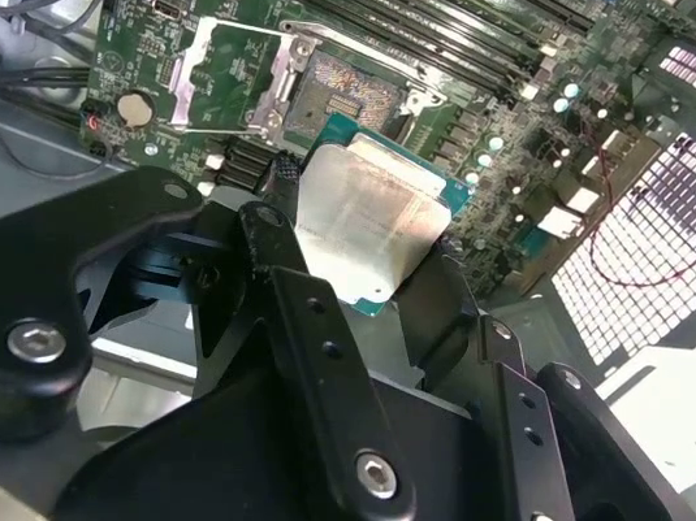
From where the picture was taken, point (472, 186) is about 0.337 m away.
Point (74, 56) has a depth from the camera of 0.294 m.
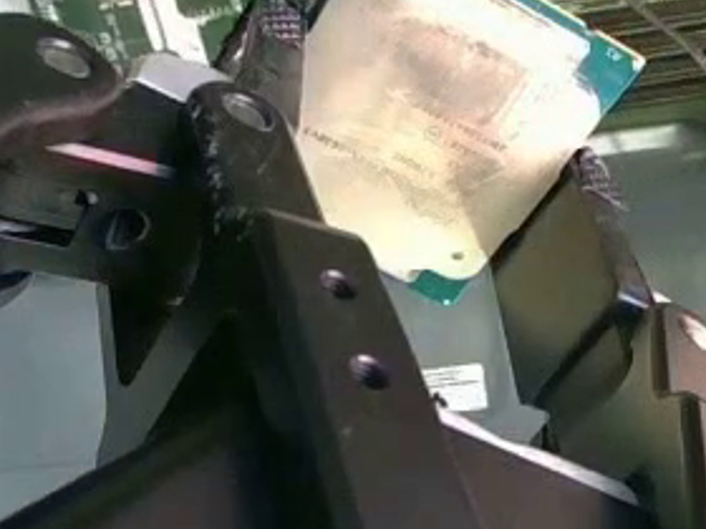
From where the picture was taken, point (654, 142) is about 0.343 m away.
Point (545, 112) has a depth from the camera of 0.140 m.
